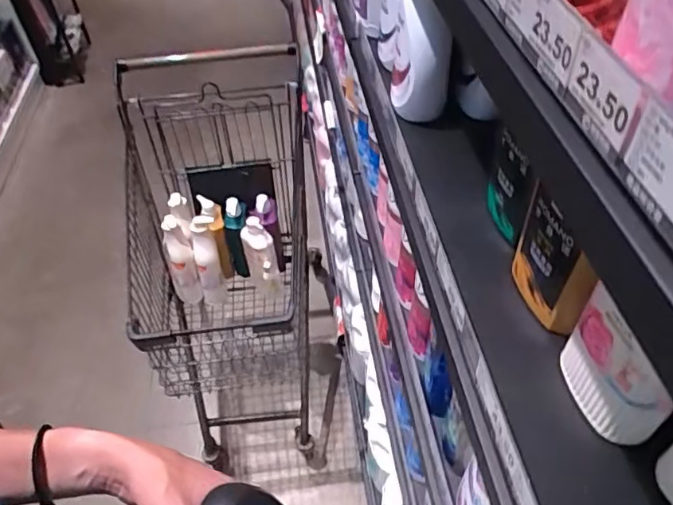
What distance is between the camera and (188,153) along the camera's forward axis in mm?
1448

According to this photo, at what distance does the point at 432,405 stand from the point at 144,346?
1.903 feet

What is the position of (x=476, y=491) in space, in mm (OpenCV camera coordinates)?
(154, 262, 605)

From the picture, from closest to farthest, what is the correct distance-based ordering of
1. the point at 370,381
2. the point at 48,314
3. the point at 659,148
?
the point at 659,148 → the point at 370,381 → the point at 48,314

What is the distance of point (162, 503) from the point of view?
0.442 metres

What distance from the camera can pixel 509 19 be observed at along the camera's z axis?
0.319 metres

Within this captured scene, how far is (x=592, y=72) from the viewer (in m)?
0.240

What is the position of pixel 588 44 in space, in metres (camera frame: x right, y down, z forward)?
(0.108, -0.090, 0.236)

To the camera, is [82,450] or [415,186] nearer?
[82,450]

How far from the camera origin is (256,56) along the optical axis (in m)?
1.429

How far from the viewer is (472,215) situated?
28.80 inches

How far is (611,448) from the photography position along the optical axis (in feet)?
1.484

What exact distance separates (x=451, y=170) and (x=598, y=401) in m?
0.401

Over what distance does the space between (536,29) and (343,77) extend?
114.0cm

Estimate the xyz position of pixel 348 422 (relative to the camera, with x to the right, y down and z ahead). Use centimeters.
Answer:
(3.6, 50.7, 164.1)

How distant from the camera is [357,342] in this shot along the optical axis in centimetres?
149.0

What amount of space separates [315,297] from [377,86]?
4.320ft

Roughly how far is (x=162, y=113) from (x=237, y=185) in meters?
0.264

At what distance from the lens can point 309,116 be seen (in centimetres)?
258.8

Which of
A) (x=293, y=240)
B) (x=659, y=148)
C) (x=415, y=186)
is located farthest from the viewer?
(x=293, y=240)

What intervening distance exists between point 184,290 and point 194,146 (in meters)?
0.378

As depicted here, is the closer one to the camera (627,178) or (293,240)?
(627,178)

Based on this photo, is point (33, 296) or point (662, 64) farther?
point (33, 296)
